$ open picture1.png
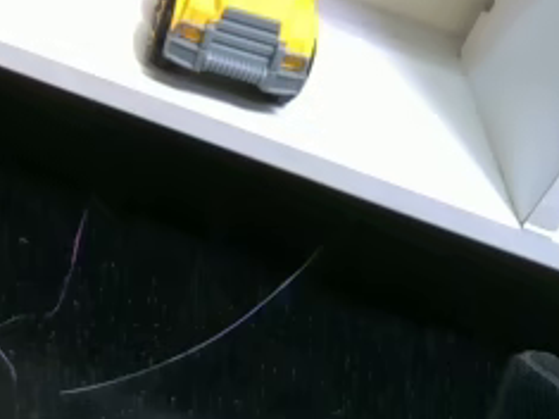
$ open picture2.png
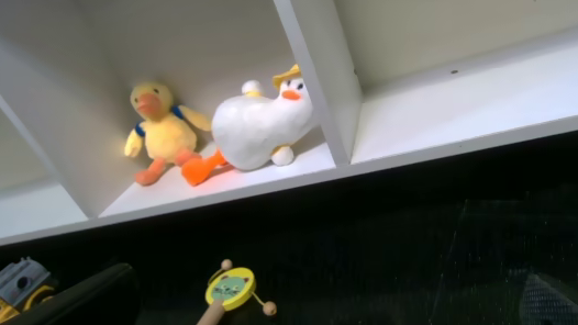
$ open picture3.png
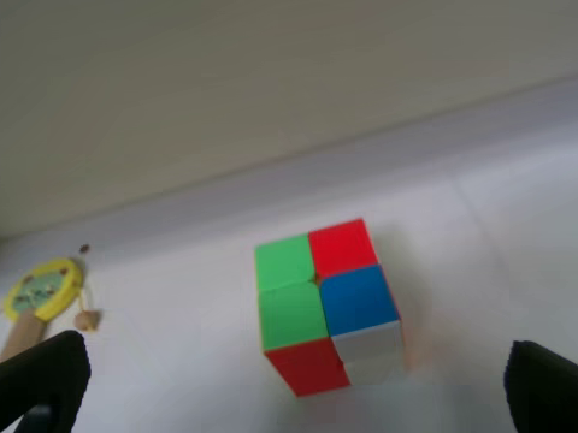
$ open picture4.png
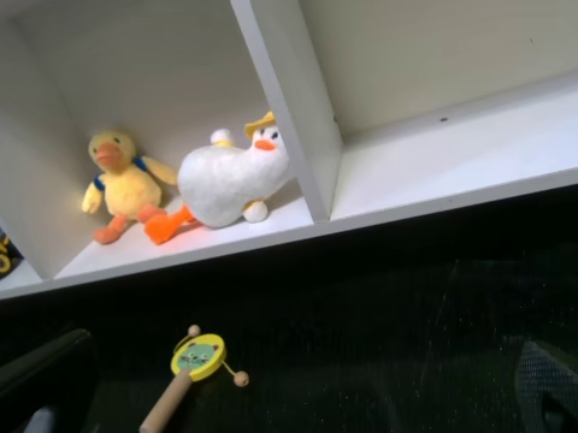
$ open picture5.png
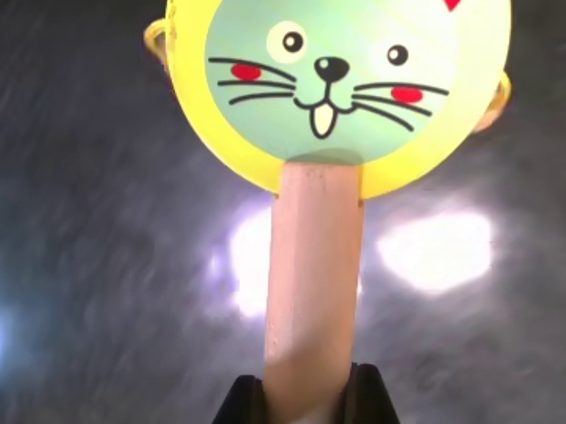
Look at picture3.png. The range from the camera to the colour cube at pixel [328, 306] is 157 mm.
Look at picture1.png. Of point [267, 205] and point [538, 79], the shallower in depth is point [538, 79].
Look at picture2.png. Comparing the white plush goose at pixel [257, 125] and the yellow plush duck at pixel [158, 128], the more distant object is the yellow plush duck.
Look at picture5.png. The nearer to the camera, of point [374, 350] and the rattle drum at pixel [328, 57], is the rattle drum at pixel [328, 57].
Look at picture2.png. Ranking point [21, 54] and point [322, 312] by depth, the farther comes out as point [21, 54].
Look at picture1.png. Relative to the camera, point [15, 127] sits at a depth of 407 mm.
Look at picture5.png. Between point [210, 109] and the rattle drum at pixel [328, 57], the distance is 19 mm.
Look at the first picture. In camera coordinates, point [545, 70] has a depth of 364 mm.
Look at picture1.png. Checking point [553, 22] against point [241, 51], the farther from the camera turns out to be point [553, 22].
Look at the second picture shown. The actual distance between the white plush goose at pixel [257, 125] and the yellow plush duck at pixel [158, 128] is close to 185 mm.
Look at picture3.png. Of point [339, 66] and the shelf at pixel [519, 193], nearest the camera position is the shelf at pixel [519, 193].
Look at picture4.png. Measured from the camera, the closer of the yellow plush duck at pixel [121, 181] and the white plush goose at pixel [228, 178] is the white plush goose.
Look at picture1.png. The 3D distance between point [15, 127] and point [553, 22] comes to 266 mm.
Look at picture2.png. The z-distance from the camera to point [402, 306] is 276 mm.
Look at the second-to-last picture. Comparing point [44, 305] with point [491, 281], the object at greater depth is point [44, 305].
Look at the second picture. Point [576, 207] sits 287 mm from the camera.
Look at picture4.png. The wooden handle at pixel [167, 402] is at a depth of 312 mm.
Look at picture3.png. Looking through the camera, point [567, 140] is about 252 mm away.
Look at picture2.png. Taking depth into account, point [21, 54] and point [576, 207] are 566 mm apart.
